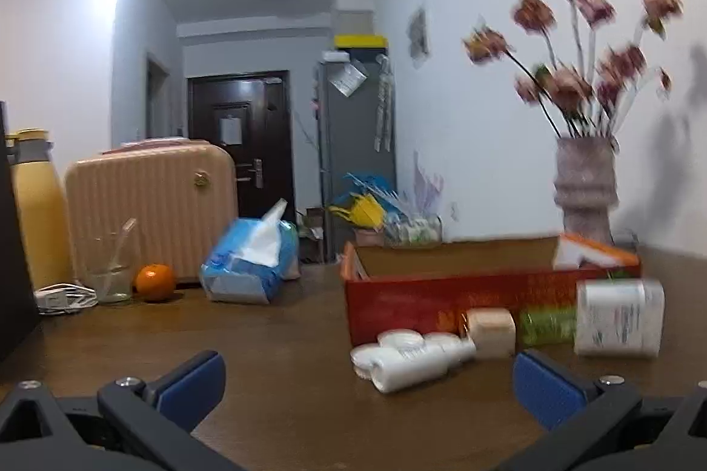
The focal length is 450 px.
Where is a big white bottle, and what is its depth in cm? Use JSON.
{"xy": [619, 316], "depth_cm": 36.2}
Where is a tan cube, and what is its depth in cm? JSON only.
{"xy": [490, 332], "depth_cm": 40.1}
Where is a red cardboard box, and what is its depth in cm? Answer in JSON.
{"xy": [452, 303], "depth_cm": 44.1}
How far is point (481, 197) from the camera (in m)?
1.934
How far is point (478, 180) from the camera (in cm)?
194.1
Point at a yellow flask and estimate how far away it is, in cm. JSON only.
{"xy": [37, 208], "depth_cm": 64.9}
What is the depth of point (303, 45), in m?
4.832
